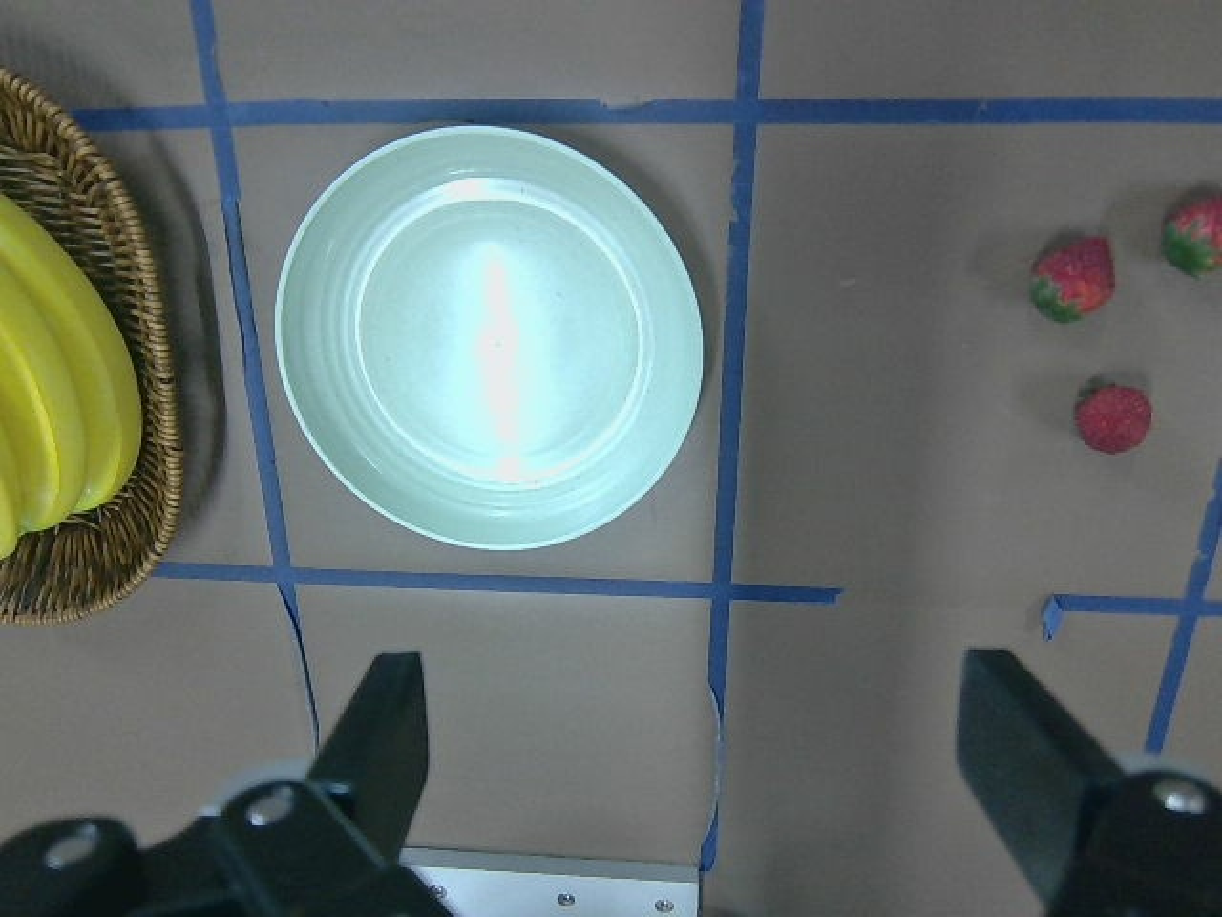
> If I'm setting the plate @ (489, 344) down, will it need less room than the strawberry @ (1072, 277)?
no
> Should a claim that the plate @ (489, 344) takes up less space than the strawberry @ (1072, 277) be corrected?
yes
